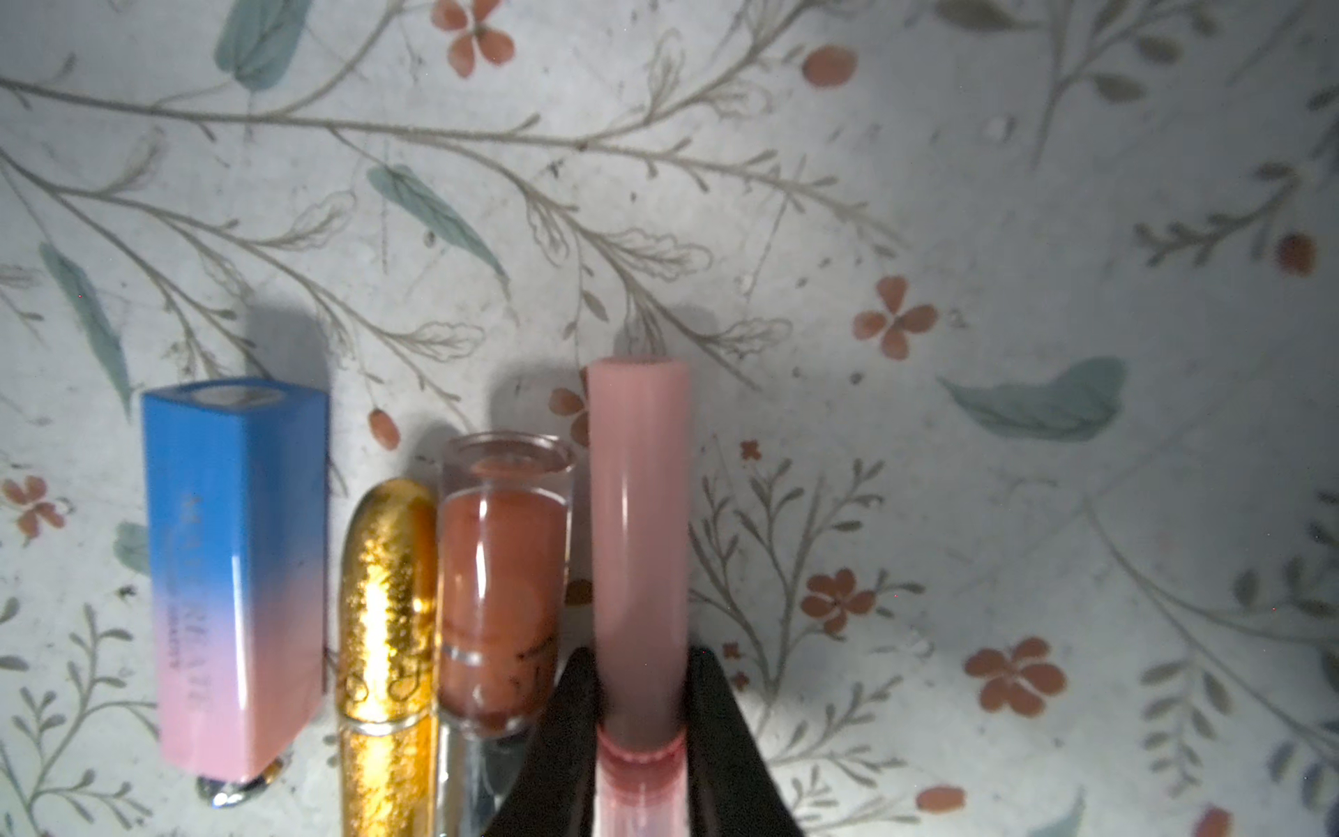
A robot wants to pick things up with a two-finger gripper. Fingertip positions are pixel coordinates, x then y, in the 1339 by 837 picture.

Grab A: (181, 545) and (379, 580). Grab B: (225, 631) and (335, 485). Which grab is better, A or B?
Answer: A

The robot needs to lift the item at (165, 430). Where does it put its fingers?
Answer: [[118, 448], [440, 617]]

